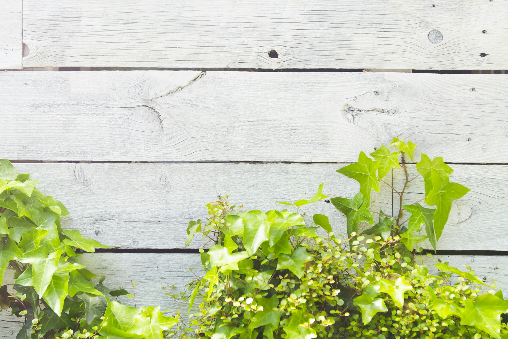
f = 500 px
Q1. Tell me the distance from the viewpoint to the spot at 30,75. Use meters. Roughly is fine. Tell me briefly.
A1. The camera sees the spot at 30,75 at a depth of 0.65m.

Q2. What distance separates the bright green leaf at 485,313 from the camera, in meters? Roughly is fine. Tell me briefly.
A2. The bright green leaf at 485,313 has a depth from the camera of 0.54m.

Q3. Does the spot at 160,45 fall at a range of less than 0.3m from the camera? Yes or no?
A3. no

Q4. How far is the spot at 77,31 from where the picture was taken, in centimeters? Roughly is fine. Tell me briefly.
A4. The camera sees the spot at 77,31 at a depth of 65cm.

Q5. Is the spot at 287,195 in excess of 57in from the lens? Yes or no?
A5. no

